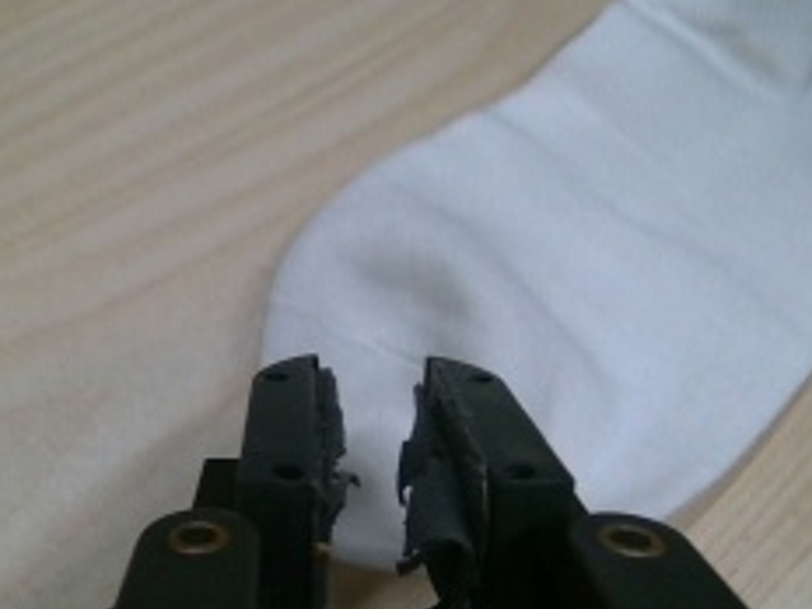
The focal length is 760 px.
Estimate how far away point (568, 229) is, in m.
0.15
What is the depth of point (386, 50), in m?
0.17
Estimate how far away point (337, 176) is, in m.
0.15
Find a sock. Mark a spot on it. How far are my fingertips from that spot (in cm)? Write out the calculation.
Where the fingertips would meet: at (373, 435), depth ≈ 11.4 cm
Sock: at (631, 243), depth ≈ 14.9 cm
Ahead = object depth - fingertip depth = 14.9 - 11.4 = 3.5 cm
Right of the fingertips ≈ 5.4 cm
Down from the fingertips ≈ -3.5 cm
Straight-line distance = sqrt(ahead^2 + right^2 + down^2) = sqrt(3.5^2 + 5.4^2 + (-3.5)^2) = 7.3 cm
